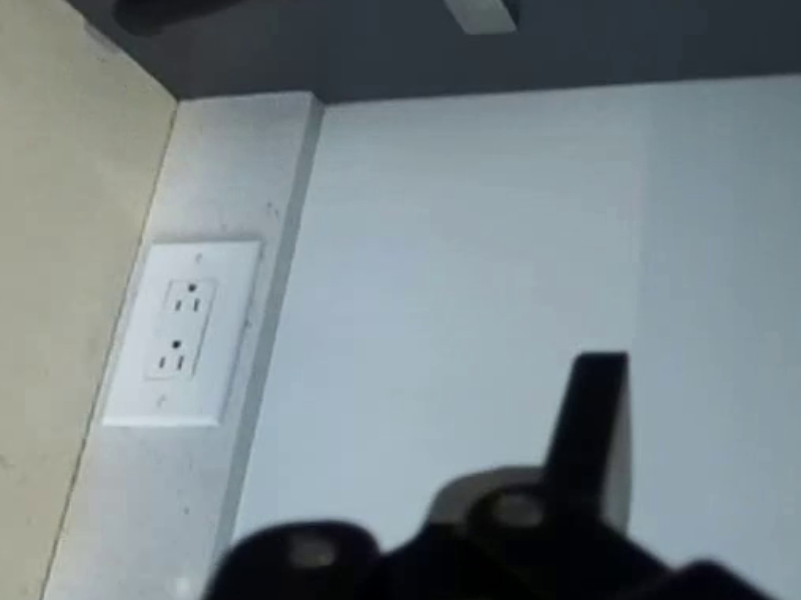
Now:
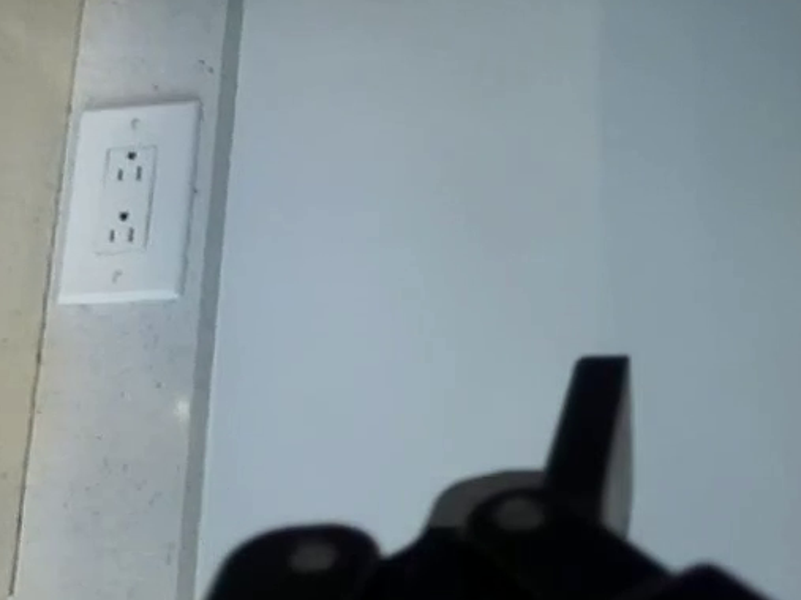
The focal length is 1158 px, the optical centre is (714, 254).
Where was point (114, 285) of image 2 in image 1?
[158, 409]
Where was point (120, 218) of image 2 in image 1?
[173, 346]
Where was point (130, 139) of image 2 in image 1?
[192, 273]
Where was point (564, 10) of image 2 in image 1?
[614, 175]
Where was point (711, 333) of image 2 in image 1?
[736, 489]
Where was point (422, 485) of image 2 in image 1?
out of view
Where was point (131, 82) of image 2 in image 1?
[201, 221]
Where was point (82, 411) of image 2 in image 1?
[109, 533]
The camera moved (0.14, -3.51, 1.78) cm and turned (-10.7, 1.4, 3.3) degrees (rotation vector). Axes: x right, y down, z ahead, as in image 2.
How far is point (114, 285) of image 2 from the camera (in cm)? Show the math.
In image 1: (158, 409)
Lens distortion: small
Without the rotation = (158, 409) rotated by (10.7, -1.4, -3.3) degrees = (132, 225)
Disparity in y = 225 - 285 = -60 px
Pixels from centre = 225 - 254 = -29 px
Depth = (focal length · move down - pixels from centre · move ahead) / disparity = (1158 · (-3.51) - (-29) · 1.78) / (-60) = (-4064.58 - (-51.62)) / (-60) = -4012.96 / (-60) = 66.9 cm
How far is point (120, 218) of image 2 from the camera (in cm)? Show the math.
In image 1: (173, 346)
Lens distortion: small
Without the rotation = (173, 346) rotated by (10.7, -1.4, -3.3) degrees = (138, 161)
Disparity in y = 161 - 218 = -57 px
Pixels from centre = 161 - 254 = -93 px
Depth = (focal length · move down - pixels from centre · move ahead) / disparity = (1158 · (-3.51) - (-93) · 1.78) / (-57) = (-4064.58 - (-165.54)) / (-57) = -3899.04 / (-57) = 68.4 cm
